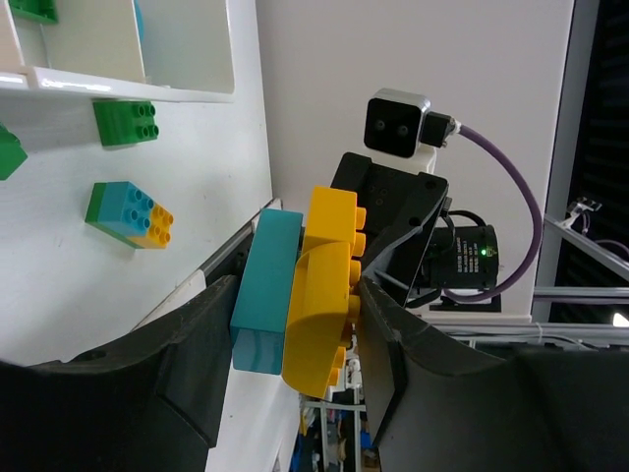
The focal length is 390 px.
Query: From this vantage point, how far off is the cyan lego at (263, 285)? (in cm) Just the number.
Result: 14.3
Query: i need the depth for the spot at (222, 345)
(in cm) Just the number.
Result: 11.7
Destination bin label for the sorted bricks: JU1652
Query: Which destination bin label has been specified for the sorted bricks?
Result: The specified destination bin label is JU1652.
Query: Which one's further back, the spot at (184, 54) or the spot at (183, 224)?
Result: spot at (183, 224)
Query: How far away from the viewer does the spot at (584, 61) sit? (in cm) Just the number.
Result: 312.2
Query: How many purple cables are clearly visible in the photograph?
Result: One purple cable.
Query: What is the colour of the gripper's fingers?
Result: The gripper's fingers are black.
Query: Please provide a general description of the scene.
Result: A gripper holds toy building bricks above a pale work surface, on which further bricks are lying. A white compartmented container stands on the surface, and additional robotic equipment is visible in the background.
